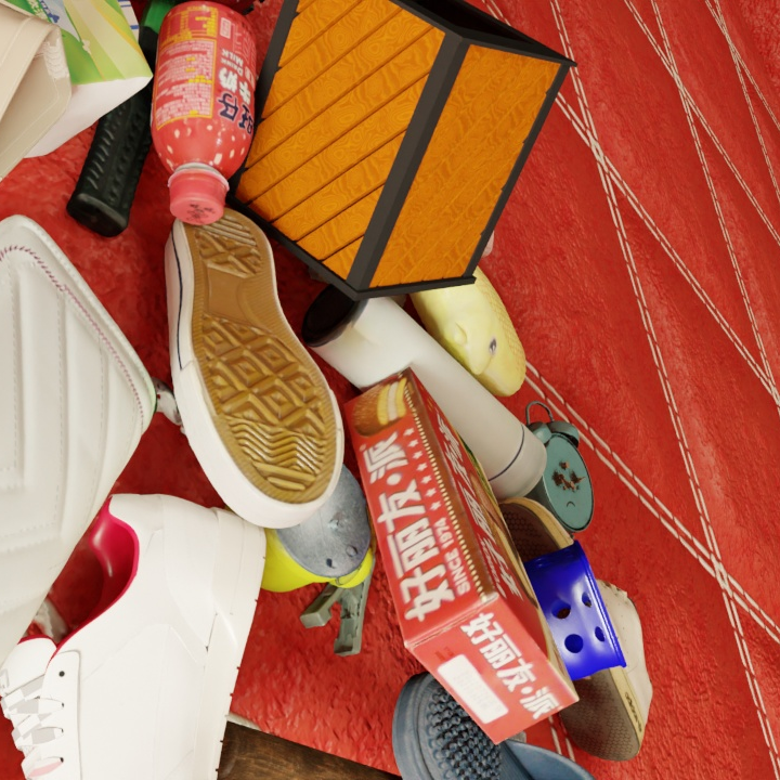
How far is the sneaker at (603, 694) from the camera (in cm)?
82.3
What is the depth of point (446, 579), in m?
0.607
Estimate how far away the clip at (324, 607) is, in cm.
65.5
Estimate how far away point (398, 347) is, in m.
0.729
